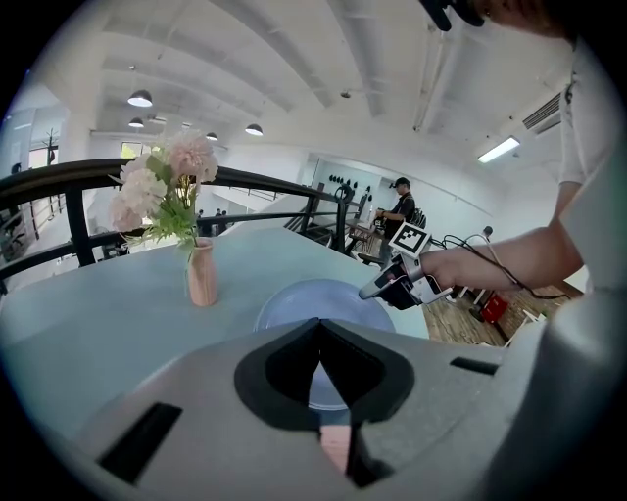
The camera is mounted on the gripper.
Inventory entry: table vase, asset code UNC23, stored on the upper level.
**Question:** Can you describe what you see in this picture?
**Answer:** A vase of pale pink and white flowers and a round blue plate sit on a light-coloured table beside a dark railing, with a person's arm holding a gripper device on the right and someone in a cap in the background.

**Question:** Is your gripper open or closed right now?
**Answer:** The tips of my gripper look closed together.

**Question:** Less than 0.5 m from the camera: is that where the blue plates seen at <313, 297> is? Yes or no?
**Answer:** Yes.

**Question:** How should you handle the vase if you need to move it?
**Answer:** Grip it gently around its body and keep it upright so it doesn't tip over.

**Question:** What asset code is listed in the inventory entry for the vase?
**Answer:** UNC23

